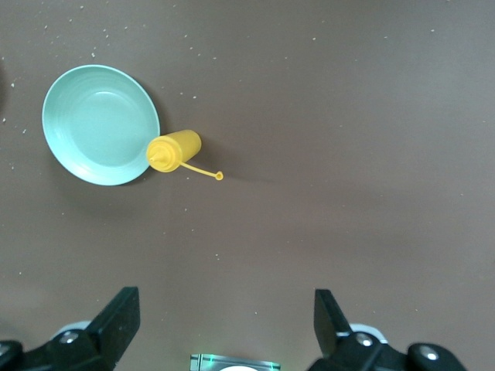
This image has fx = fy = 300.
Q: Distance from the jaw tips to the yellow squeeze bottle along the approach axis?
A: about 0.226 meters
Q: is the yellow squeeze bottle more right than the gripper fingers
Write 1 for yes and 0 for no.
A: 0
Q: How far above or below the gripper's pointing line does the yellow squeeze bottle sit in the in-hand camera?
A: up 0.080 meters
